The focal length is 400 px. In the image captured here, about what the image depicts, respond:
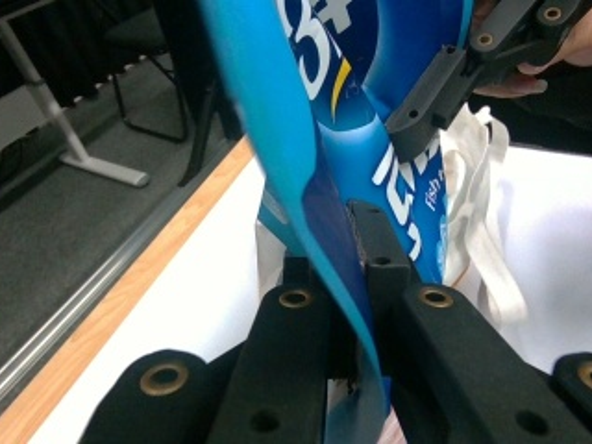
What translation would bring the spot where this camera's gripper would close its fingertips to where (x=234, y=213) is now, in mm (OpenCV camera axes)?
(-99, -19, 455)

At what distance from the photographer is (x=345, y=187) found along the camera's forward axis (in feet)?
0.401

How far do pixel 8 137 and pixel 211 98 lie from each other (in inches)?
31.13

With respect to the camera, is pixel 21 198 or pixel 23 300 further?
pixel 21 198

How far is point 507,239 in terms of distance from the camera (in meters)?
0.477

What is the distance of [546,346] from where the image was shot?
0.383m

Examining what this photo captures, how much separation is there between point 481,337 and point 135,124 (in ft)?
7.131

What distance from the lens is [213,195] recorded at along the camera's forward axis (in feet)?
2.067

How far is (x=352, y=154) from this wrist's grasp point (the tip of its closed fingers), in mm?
34

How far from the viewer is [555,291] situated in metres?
0.422

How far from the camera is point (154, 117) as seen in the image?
2.041 m

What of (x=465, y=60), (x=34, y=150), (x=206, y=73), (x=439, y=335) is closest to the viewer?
(x=439, y=335)

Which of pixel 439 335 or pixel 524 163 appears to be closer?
pixel 439 335

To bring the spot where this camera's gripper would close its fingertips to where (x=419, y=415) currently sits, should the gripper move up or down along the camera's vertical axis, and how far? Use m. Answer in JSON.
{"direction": "down", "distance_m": 0.025}

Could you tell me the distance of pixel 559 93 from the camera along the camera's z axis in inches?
8.79

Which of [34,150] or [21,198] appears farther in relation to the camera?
[34,150]

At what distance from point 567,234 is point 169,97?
6.888 feet

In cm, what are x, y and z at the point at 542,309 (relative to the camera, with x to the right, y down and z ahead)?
(25.7, 9.2, 41.0)

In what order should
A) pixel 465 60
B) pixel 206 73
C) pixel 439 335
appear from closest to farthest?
pixel 439 335, pixel 465 60, pixel 206 73

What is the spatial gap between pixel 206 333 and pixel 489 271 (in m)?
0.293

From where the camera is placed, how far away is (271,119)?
0.055 metres

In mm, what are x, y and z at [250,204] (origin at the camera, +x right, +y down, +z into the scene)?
(-64, -25, 576)

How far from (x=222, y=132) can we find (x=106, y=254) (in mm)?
752

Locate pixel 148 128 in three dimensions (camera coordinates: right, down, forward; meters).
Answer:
(-0.715, -0.454, 1.966)

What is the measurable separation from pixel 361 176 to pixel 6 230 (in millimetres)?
1855

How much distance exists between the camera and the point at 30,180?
1.796 m

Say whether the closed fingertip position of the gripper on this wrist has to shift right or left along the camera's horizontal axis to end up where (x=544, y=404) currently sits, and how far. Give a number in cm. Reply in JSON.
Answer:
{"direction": "right", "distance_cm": 1.9}
